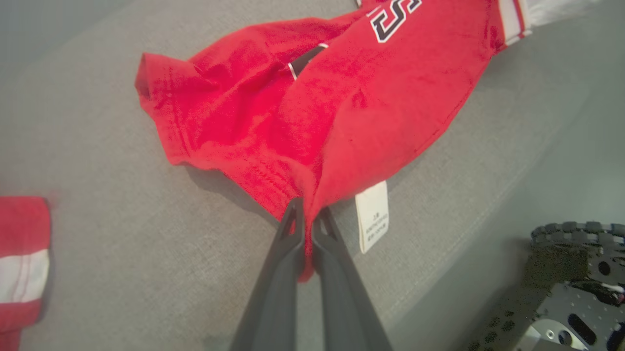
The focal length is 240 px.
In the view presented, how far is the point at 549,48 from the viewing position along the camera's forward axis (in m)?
0.278

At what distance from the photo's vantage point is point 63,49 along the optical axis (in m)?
0.267

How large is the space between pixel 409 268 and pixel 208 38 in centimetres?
30.8

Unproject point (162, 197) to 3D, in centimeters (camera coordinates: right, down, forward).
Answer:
(-12.7, 2.3, 20.7)

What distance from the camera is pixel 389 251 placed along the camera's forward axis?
0.210 meters

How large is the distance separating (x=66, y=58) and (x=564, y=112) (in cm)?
57.7

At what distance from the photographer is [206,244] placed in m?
0.197

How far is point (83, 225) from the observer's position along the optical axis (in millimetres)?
201

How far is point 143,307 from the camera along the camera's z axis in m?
0.184

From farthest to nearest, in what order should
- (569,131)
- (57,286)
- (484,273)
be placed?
(569,131)
(484,273)
(57,286)

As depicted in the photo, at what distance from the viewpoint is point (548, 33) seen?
0.284 metres

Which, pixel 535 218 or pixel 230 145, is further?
pixel 535 218

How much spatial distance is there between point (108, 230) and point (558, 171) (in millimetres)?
446

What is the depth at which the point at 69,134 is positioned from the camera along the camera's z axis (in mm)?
230

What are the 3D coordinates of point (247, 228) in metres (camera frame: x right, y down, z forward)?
(-0.052, 0.048, 0.201)

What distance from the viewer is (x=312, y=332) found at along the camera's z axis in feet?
0.626

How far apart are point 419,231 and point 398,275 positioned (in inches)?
1.69

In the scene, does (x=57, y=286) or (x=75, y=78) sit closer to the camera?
(x=57, y=286)

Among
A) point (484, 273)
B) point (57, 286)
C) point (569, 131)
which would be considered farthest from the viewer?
point (569, 131)

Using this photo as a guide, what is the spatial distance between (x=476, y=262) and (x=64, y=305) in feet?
1.169

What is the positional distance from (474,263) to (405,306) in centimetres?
8.0

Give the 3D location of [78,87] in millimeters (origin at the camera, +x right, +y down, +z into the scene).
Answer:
(-249, -90, 250)

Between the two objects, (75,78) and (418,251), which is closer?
(418,251)
